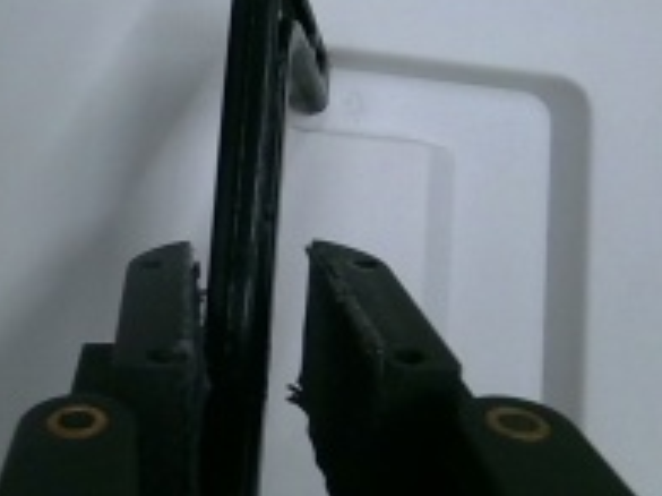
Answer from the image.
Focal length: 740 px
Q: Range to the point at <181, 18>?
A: 5.5 in
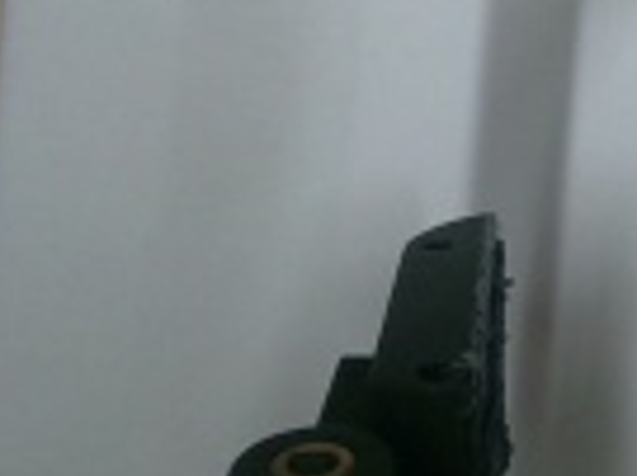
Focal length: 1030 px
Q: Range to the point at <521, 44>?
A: 10.7 in
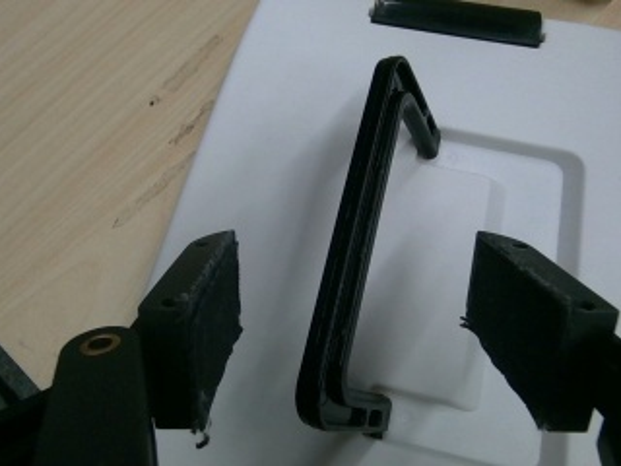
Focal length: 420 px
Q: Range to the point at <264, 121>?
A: 6.6 in
